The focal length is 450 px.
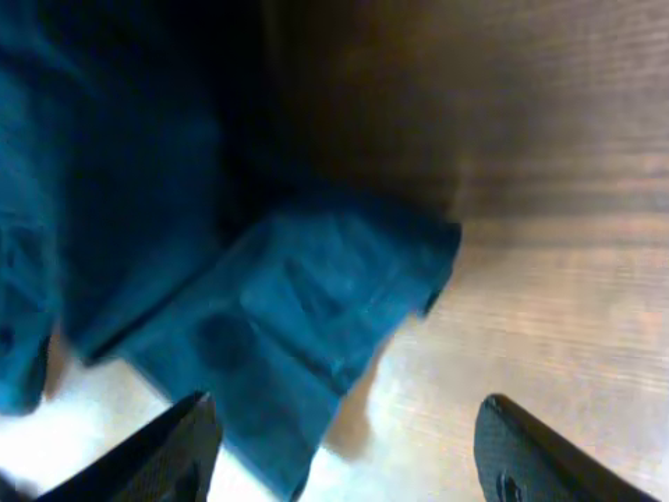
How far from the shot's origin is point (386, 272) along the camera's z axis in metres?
0.14

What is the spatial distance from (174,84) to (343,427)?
15.6 cm

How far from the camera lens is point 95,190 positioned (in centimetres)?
14.9

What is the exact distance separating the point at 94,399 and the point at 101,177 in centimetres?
27.9

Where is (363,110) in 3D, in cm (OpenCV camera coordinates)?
(1.1, -5.2, 16.7)

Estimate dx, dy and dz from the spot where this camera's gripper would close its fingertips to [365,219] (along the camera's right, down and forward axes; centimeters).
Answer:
(0.8, -4.4, 4.5)

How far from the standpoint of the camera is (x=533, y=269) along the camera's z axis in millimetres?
140

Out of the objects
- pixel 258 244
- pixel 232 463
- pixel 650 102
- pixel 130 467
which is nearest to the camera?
pixel 130 467

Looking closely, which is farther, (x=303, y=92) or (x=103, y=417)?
(x=103, y=417)

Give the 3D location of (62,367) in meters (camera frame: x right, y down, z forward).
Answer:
(-0.233, 0.100, 0.391)

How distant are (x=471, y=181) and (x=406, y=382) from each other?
8.2 cm

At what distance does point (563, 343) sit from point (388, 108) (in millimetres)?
98

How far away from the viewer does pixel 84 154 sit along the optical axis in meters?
0.15

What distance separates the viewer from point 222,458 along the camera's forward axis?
0.858 ft

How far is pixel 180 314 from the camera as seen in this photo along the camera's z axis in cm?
16.0

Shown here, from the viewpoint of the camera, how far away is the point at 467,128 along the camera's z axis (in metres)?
0.14

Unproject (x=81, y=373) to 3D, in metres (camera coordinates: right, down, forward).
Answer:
(-0.204, 0.099, 0.368)

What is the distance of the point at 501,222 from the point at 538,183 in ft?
0.05

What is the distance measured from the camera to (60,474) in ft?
1.45

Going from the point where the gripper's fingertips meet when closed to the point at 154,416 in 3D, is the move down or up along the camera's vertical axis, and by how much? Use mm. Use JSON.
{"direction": "down", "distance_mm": 77}

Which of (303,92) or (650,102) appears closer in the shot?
(650,102)

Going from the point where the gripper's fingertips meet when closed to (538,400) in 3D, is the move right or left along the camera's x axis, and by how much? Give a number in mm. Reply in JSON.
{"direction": "right", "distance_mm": 65}

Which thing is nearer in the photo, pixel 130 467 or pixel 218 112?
pixel 130 467

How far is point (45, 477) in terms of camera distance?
0.47 metres

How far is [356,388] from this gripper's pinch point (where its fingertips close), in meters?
0.10

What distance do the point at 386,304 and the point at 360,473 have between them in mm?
93

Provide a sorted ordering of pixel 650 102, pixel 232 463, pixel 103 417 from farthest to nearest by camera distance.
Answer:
pixel 103 417
pixel 232 463
pixel 650 102
